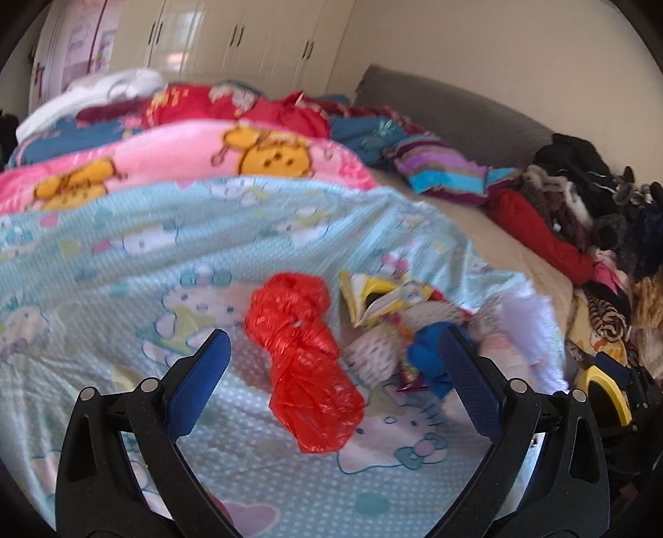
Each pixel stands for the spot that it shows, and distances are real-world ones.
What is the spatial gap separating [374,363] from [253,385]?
0.318 feet

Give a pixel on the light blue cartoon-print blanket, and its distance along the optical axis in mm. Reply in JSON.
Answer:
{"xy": [124, 257], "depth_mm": 209}

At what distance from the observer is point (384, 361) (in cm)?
19.4

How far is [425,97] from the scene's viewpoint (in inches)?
58.32

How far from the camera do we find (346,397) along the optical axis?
151mm

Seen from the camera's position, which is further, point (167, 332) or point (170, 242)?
point (170, 242)

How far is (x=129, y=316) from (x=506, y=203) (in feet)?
3.271

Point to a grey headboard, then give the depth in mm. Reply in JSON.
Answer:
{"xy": [456, 108], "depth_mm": 1336}

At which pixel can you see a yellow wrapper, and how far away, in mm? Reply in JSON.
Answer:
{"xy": [377, 298], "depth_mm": 262}

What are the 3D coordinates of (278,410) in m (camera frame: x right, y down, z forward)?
(-0.032, 0.089, 0.134)

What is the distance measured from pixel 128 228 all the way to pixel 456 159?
88.0 centimetres

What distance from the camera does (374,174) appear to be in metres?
0.767

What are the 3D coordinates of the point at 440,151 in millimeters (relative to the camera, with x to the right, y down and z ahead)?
(355, -365, 718)

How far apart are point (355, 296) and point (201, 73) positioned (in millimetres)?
2603

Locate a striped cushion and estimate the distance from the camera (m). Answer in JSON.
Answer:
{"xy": [444, 174], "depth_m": 0.680}

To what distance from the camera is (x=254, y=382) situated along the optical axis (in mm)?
171

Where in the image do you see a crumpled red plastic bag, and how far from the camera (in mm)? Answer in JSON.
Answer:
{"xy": [305, 364], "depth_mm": 161}

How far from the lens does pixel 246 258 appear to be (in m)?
0.272

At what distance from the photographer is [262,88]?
83.46 inches

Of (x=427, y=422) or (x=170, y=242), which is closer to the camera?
(x=427, y=422)

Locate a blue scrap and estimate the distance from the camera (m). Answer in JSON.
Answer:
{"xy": [427, 356], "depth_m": 0.172}

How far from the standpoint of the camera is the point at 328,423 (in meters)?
0.131

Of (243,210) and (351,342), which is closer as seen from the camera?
(351,342)
